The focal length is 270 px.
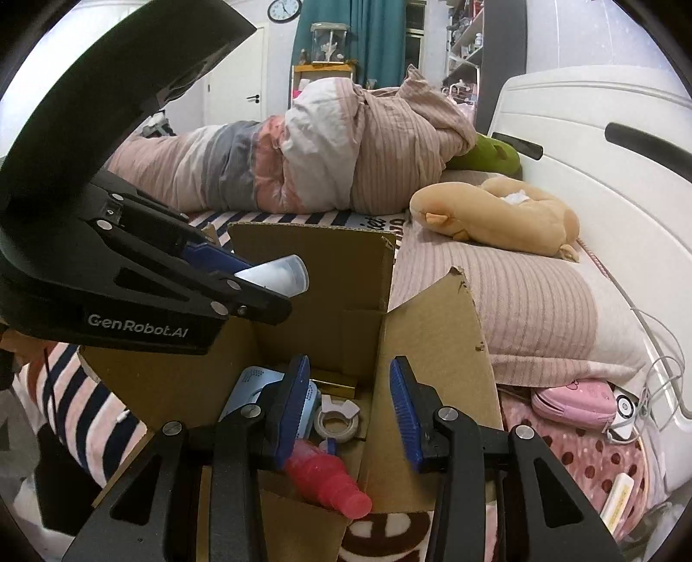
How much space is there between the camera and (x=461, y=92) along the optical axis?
4.732 ft

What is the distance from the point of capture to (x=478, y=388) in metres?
0.104

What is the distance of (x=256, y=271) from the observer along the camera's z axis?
0.146m

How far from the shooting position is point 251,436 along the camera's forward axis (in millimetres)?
69

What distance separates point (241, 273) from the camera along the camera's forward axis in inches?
5.66

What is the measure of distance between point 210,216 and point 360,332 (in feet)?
1.987

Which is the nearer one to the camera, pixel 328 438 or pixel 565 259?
pixel 328 438

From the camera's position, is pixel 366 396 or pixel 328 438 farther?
pixel 366 396

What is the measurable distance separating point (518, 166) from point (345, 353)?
2.877ft

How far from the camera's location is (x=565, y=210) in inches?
14.78

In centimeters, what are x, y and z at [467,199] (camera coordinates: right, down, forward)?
(19.3, -15.1, 37.2)

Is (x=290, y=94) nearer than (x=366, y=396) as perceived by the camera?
No

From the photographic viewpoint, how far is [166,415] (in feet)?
0.454

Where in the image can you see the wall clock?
[283,10]

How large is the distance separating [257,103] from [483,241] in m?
3.288

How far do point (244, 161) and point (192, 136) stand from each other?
22.4cm

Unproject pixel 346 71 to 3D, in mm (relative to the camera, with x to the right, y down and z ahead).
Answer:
(10, -2246, 1985)

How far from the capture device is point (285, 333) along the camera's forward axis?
0.252 meters
